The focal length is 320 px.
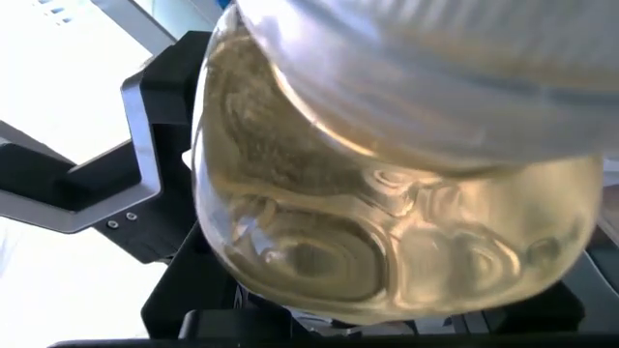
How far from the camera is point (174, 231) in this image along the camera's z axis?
23.0 cm

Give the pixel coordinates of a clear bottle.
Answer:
(406, 174)
